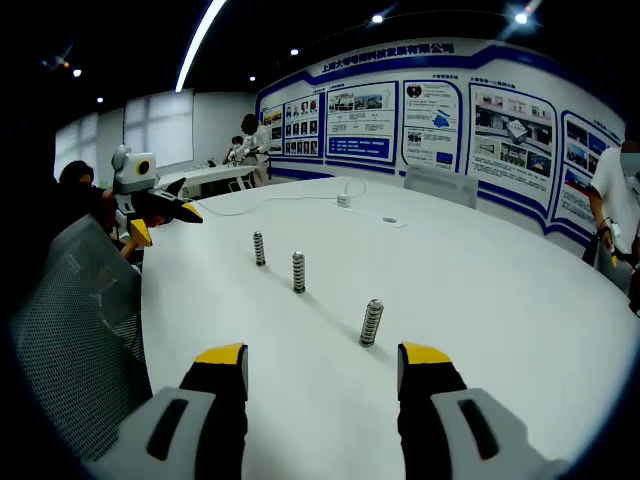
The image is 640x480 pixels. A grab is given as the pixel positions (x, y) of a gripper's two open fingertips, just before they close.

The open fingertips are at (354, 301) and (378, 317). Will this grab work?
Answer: No

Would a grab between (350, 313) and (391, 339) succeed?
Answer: Yes

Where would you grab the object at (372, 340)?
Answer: [[350, 338], [387, 313]]

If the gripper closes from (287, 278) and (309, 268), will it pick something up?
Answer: Yes

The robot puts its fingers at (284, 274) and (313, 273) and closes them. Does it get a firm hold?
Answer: Yes

